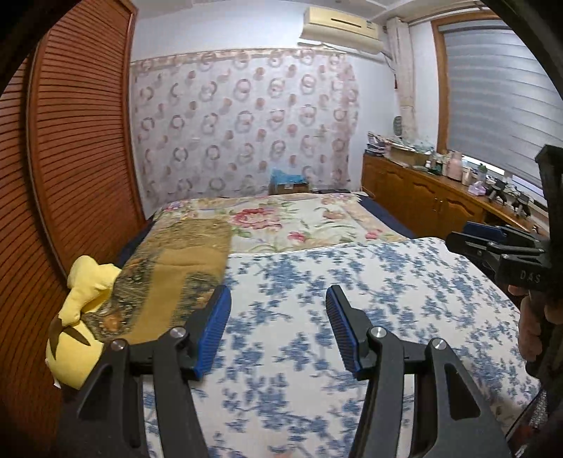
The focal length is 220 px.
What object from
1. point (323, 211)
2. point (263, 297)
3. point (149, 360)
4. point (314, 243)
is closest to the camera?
point (149, 360)

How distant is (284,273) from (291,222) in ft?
2.65

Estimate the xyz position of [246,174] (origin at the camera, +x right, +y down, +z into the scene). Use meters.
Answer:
(-0.308, -0.575, 2.029)

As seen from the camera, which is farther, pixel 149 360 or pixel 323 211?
pixel 323 211

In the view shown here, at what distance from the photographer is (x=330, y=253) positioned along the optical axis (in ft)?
1.36

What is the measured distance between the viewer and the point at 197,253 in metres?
0.31

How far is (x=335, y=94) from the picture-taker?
1774 mm

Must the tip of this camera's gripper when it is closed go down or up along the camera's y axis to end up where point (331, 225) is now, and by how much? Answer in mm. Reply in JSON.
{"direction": "up", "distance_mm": 81}

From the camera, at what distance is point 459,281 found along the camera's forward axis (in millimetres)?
311

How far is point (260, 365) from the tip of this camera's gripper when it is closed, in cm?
14.1

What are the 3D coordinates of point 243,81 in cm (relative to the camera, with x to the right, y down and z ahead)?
(-32.3, -139.4, 159.9)

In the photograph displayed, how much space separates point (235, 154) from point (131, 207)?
119.3 cm

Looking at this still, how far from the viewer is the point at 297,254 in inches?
16.31

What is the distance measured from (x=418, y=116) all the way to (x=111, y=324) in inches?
98.88

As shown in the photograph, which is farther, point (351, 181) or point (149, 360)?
point (351, 181)

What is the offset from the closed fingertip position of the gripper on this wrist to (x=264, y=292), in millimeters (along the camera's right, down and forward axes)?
(-22, 54, 189)

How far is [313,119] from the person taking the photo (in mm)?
1876

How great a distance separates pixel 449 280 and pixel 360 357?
0.40m

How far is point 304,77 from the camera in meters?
1.66

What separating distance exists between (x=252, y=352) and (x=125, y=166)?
113.3 centimetres

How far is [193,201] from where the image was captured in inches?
52.84

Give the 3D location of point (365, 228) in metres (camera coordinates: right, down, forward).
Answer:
(0.461, -0.032, 1.087)

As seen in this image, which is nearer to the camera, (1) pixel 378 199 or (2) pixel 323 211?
(2) pixel 323 211

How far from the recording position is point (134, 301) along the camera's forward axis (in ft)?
0.75

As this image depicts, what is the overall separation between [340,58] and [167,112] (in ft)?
5.80

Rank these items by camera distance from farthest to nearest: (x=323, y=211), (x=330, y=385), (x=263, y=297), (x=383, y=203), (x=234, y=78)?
(x=383, y=203) → (x=234, y=78) → (x=323, y=211) → (x=263, y=297) → (x=330, y=385)

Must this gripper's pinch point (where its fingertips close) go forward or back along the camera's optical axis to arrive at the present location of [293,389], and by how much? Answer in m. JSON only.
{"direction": "forward", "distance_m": 0.054}
